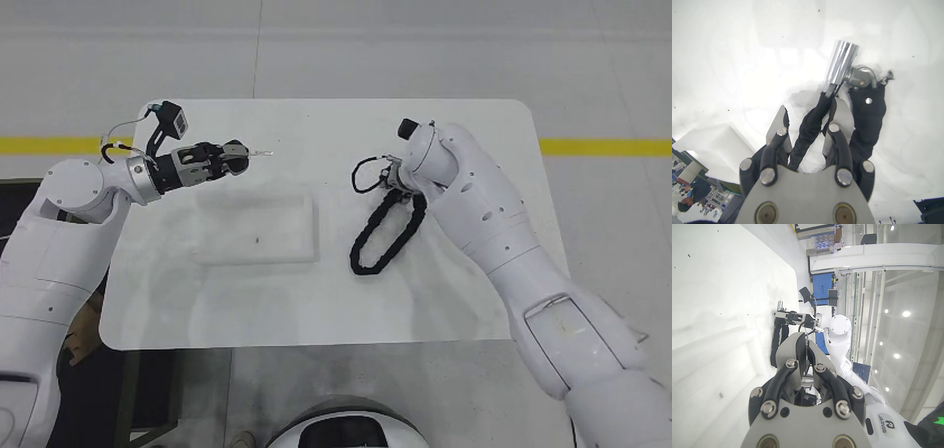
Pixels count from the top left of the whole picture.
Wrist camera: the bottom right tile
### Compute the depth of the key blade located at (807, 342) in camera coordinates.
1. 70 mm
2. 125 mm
2.

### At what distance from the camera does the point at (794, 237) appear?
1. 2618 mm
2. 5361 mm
1.

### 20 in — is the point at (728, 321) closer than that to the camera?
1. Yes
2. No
1.

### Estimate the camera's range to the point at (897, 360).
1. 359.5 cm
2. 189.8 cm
1.

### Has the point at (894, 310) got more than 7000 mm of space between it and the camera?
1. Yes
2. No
2.

